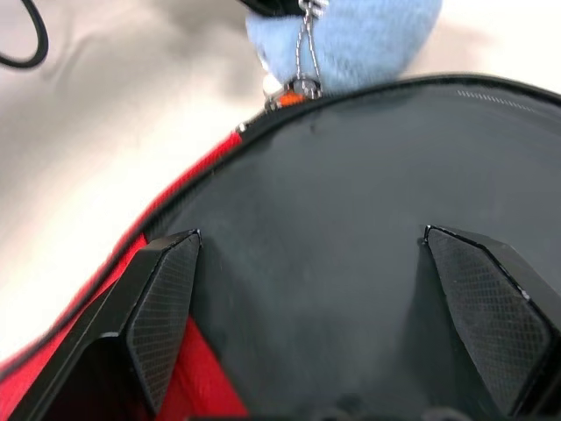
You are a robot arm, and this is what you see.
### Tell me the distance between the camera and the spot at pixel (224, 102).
15.7cm

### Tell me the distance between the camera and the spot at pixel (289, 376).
8.6cm

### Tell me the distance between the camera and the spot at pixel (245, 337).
9.0cm

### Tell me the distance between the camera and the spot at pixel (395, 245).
10.6cm

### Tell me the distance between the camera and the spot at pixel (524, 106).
13.5cm

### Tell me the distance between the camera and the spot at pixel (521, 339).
6.3cm

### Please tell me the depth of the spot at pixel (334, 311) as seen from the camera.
9.5cm

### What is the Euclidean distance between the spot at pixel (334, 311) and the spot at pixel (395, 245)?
3.0cm

